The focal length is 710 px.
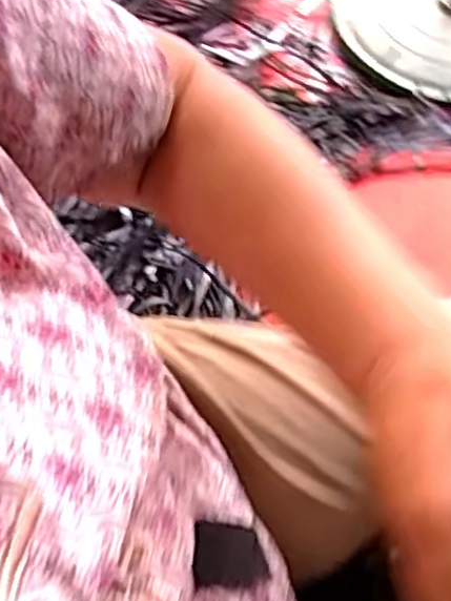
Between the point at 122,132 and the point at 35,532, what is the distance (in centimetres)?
17.5

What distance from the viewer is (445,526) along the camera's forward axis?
0.634 feet

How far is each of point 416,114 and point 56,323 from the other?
99.1cm

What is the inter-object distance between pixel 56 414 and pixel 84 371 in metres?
0.02

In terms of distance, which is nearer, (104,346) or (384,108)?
(104,346)

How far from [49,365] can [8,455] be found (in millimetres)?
44

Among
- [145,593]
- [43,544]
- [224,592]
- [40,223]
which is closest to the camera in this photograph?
[43,544]

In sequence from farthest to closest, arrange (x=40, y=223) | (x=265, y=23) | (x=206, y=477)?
(x=265, y=23) > (x=206, y=477) > (x=40, y=223)

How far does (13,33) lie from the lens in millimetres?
255

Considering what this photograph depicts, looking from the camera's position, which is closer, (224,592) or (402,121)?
(224,592)

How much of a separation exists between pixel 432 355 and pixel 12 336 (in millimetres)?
149

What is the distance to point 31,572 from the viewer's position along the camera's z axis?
0.722ft

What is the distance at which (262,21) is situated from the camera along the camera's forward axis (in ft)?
4.11

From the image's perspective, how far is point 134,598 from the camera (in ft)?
0.89

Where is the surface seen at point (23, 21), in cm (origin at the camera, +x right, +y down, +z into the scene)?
(-7.7, -10.6, 26.2)

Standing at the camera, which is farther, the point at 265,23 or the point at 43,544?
the point at 265,23

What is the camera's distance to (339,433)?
43.5 cm

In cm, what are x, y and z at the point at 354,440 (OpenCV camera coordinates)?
(7.8, 8.2, 43.5)

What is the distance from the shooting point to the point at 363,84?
1.16 meters

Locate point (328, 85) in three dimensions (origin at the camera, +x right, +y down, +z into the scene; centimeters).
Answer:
(17.6, -36.9, 116.4)

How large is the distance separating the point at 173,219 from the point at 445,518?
213 millimetres

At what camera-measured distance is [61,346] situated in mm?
269

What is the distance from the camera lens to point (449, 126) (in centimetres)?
112.6
